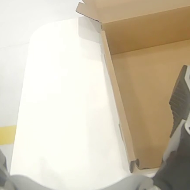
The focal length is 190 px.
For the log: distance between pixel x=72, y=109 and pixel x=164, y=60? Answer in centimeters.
20.1 centimeters
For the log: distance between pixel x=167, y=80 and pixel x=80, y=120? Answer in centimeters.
17.1 centimeters
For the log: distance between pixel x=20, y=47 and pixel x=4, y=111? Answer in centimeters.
48.9 centimeters
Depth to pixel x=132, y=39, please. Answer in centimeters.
38.1 centimeters
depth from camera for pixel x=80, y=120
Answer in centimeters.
34.9 centimeters
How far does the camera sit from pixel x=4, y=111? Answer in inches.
44.6 inches
